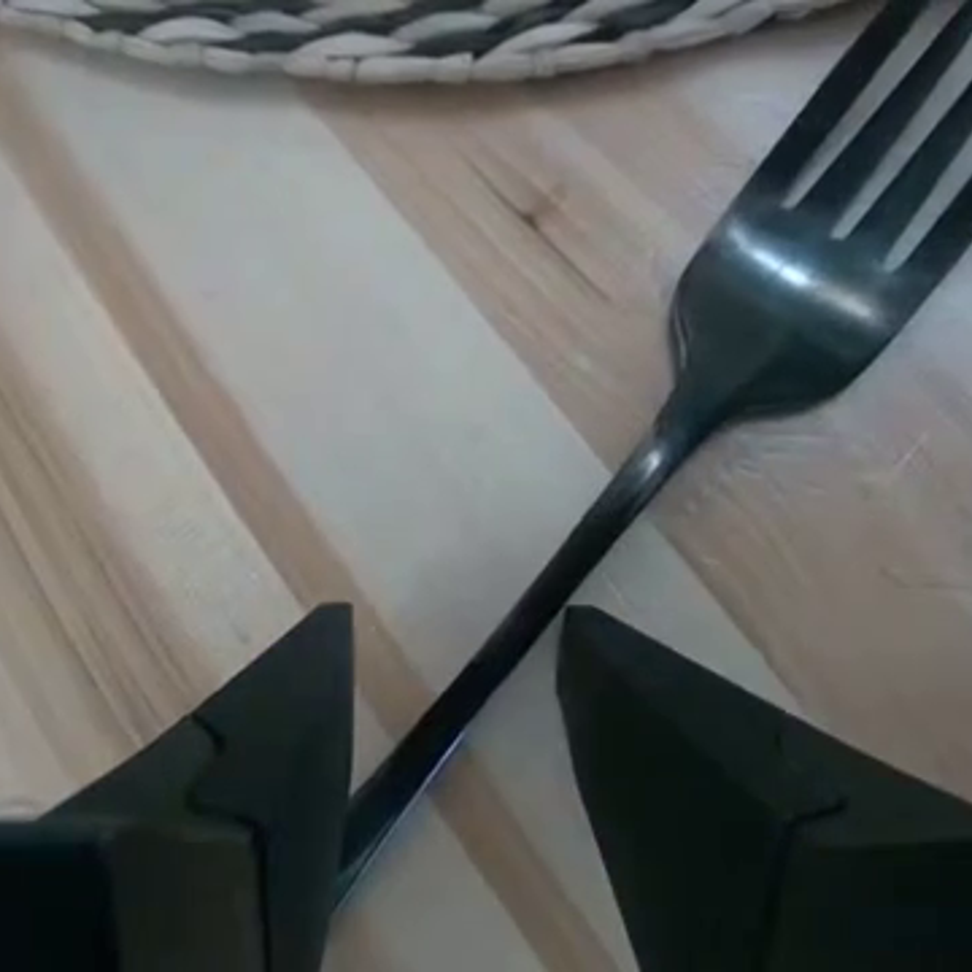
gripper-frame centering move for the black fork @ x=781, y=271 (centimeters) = right 3.6, up 4.4
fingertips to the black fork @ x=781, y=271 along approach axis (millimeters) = 8
